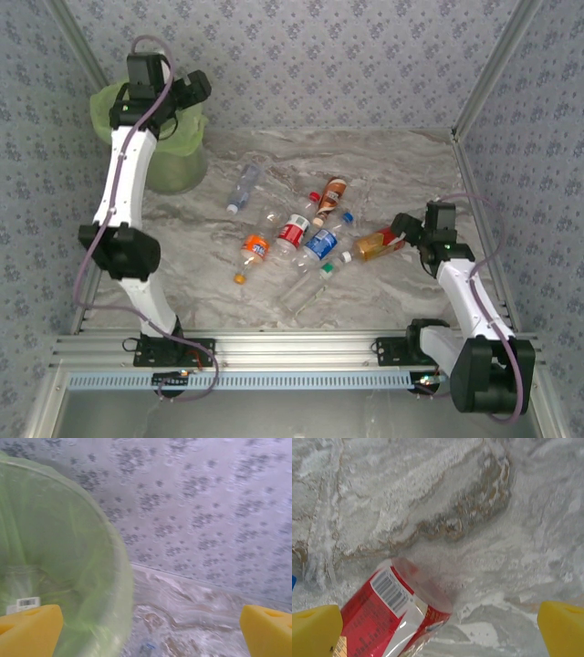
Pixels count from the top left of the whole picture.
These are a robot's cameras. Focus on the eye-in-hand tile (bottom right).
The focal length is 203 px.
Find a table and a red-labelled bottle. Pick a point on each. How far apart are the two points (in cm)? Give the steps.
Table: pixel (452, 473), depth ≈ 21.6 cm
Red-labelled bottle: pixel (395, 618), depth ≈ 13.0 cm
Gap in the image plane ≈ 12.8 cm
Depth gap = 21.6 - 13.0 = 8.6 cm
Straight-line distance = sqrt(gap in the image plane^2 + depth gap^2) = sqrt(12.8^2 + 8.6^2) = 15.4 cm
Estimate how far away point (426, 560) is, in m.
0.202
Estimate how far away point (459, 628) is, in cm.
18.1
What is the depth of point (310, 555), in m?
0.239
